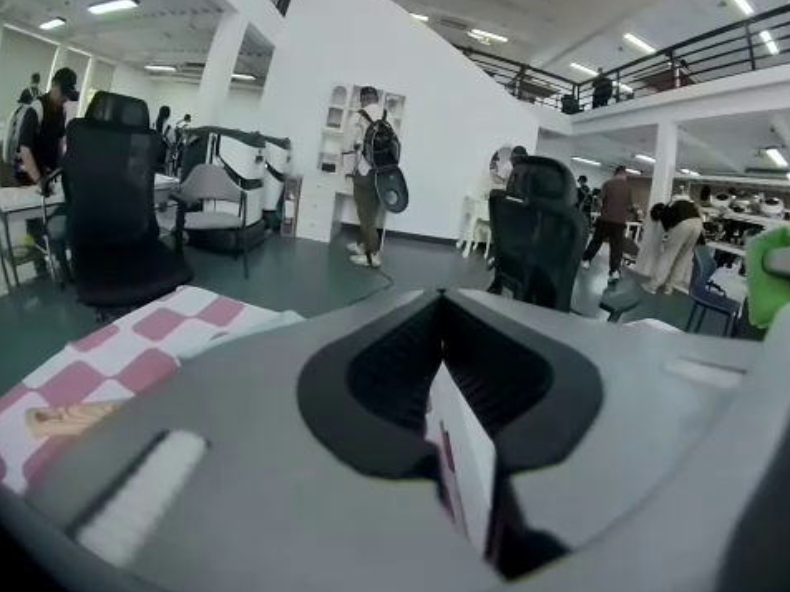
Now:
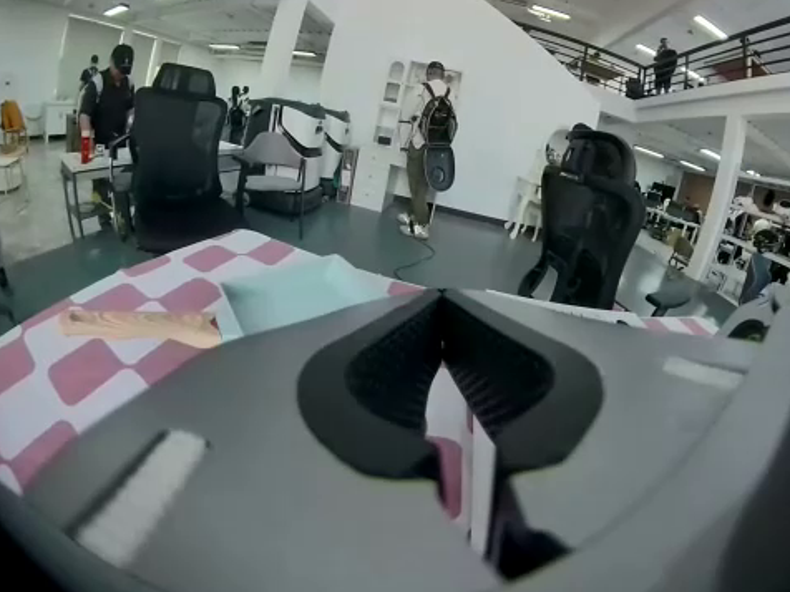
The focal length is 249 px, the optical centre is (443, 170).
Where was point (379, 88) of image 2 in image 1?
[321, 113]
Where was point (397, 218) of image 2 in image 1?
[346, 247]
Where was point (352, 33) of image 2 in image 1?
[294, 57]
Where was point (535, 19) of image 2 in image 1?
[474, 42]
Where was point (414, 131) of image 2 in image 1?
[358, 159]
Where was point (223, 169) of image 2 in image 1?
[159, 207]
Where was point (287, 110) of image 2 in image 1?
[225, 139]
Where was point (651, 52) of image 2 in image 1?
[584, 69]
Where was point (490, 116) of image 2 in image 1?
[434, 139]
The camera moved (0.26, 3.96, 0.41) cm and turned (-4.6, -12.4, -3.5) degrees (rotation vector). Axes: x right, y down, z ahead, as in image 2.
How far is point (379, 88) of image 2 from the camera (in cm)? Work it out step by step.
Same point in image 1: (321, 113)
Lens distortion: too large to triangulate
Depth by eye ≈ 312.5 cm
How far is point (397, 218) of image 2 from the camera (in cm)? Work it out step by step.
Same point in image 1: (346, 247)
Lens distortion: small
With the camera's turn undone = (346, 247) rotated by (4.6, 12.4, 3.5) degrees = (402, 218)
Disparity in x = 402 - 397 = 5 px, too small to triangulate
Depth by eye ≈ 285.0 cm
